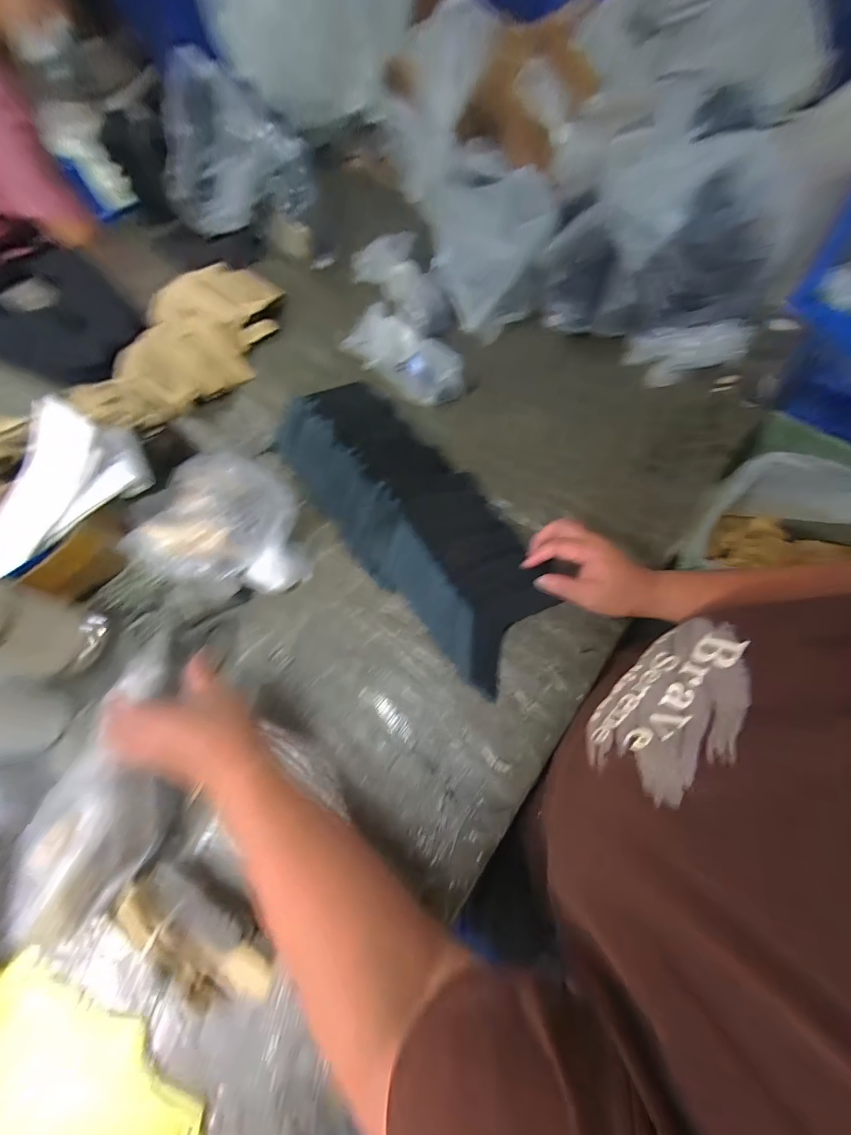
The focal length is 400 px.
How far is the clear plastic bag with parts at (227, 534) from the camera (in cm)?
48.4
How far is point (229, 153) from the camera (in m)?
0.564
